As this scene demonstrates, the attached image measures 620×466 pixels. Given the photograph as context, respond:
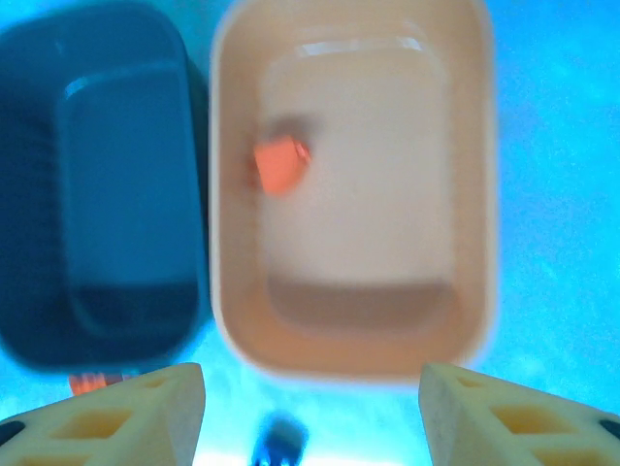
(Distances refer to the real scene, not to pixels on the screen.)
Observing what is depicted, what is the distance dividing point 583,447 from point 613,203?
0.856ft

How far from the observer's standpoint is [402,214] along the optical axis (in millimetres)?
274

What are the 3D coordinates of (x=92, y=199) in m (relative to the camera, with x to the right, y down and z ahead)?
(-0.182, -0.028, 0.317)

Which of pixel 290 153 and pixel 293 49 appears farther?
pixel 293 49

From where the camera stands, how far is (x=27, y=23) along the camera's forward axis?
0.851ft

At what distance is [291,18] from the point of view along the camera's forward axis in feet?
0.830

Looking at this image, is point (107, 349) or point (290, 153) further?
point (107, 349)

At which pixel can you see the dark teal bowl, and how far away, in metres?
[126,194], 0.312 metres

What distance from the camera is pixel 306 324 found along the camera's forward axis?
0.282 meters

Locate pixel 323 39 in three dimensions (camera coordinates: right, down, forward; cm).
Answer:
(1.0, -14.0, 27.6)

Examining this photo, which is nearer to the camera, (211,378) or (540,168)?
(540,168)

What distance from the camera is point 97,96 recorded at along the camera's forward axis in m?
0.318

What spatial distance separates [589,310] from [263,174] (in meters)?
0.239

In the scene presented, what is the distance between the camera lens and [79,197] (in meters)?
0.318

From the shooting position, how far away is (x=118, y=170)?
31.4 cm

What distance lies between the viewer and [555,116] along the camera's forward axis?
0.262m

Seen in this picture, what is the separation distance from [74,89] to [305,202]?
219 millimetres

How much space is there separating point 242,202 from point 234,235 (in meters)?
0.026
